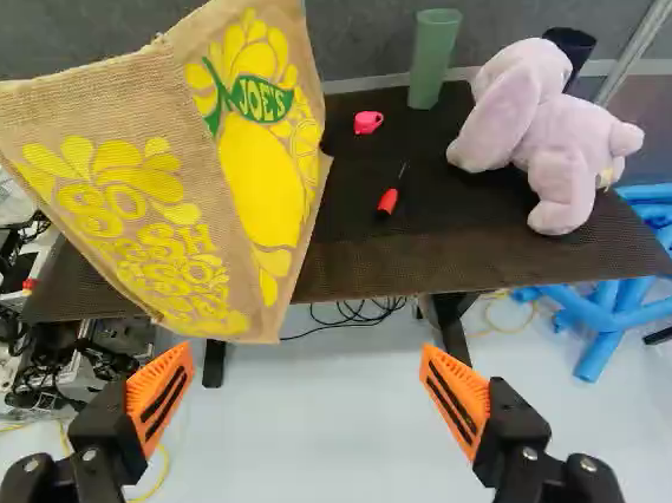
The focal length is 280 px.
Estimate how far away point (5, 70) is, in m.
0.782
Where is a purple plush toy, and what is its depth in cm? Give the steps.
Position in the image: (550, 134)
Endpoints: (473, 80), (605, 186)
Size in the image = √((605 - 473)² + (186 - 80)²) = 169 px
Physical size ≈ 26.8 cm
Depth = focal length × physical size / size in the image = 280 × 26.8 / 169 = 44.4 cm
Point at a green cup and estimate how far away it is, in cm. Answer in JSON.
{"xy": [435, 57], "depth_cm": 58.7}
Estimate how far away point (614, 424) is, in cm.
85.0
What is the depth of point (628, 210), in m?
0.468
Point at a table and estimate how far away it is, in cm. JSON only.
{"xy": [437, 252], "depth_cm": 46.8}
